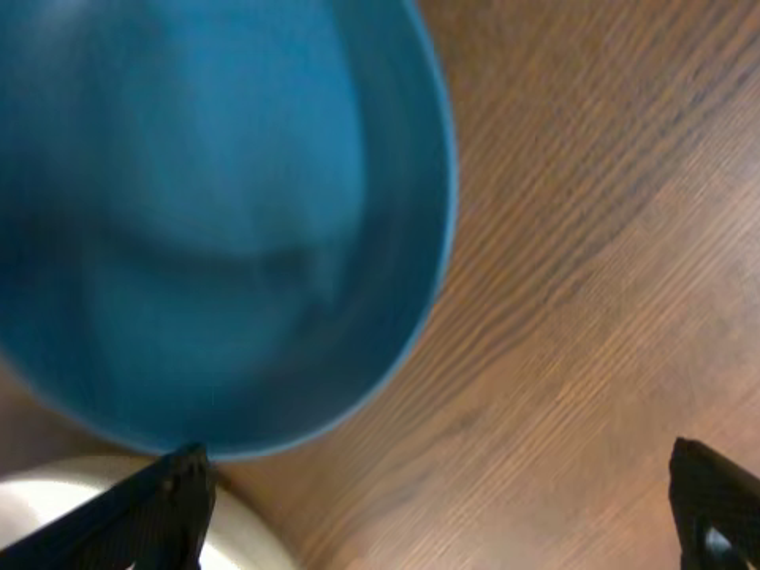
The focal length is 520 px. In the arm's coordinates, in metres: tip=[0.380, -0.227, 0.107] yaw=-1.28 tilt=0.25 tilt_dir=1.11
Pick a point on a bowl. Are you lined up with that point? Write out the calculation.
Bowl: pixel (192, 148)
Where the gripper would land: (484, 297)
Error right in the picture ≈ -0.121 m
Error up in the picture ≈ 0.058 m
Picture right, in the arm's axes = (cos(yaw), sin(yaw)) = (cos(-1.28), sin(-1.28)) = (0.287, -0.958)
Picture up, in the arm's axes = (-sin(yaw), cos(yaw)) = (0.958, 0.287)
Move = error right · picture right + error up · picture up = -0.121 · (0.287, -0.958) + 0.058 · (0.958, 0.287) = (0.021, 0.133) m
Target = tip + move = (0.380, -0.227) + (0.021, 0.133) = (0.401, -0.094) m
Length of the move = √(0.021² + 0.133²) = 0.135 m
Lined up (within 0.02 m)? 0.135 ≥ 0.02, so no
